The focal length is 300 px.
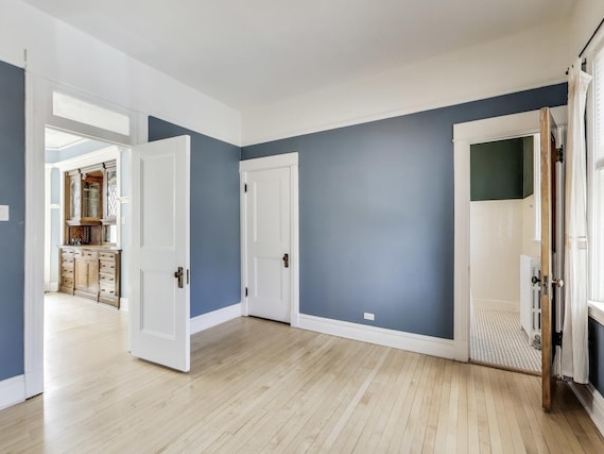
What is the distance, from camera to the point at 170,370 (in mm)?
2752

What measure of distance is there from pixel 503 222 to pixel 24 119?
5946mm

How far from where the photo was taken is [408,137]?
331 centimetres

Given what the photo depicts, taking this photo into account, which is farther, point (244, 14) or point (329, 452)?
point (244, 14)

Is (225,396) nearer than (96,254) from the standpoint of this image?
Yes

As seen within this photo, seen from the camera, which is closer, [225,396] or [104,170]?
[225,396]

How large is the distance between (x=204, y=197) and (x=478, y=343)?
371 centimetres

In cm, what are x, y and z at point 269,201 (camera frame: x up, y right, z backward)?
(36, -48, -426)

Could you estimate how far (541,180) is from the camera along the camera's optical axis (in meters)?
2.23

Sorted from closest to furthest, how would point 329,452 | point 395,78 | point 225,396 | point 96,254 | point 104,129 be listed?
point 329,452 → point 225,396 → point 104,129 → point 395,78 → point 96,254

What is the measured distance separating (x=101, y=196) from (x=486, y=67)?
6346 millimetres

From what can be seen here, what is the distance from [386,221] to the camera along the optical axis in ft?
11.3

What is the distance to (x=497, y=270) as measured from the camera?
4.94 metres

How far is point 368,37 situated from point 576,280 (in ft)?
8.49

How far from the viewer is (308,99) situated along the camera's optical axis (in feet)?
13.0

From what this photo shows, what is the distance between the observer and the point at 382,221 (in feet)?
11.4

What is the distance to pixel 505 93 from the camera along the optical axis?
9.50 feet

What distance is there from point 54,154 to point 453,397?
772 centimetres

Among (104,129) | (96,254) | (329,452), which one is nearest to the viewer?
(329,452)

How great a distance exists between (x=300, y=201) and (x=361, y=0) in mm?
2217

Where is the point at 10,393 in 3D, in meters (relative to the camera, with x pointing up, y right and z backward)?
(-1.24, -2.17, -2.15)

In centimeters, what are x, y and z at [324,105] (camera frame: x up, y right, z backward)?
(152, 27, -384)

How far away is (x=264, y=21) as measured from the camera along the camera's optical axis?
2.58 meters
